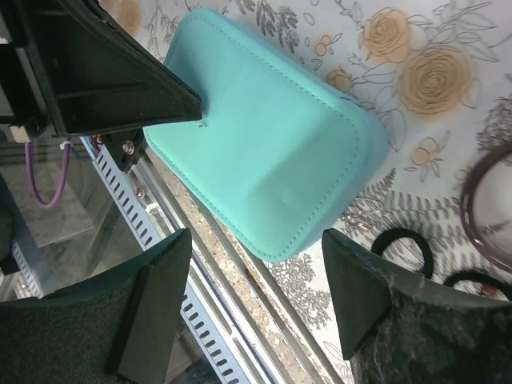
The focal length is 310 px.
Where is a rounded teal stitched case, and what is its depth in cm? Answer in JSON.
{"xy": [282, 151], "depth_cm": 17.9}
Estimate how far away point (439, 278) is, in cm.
19.7
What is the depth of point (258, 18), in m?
0.235
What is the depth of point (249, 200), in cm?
19.7
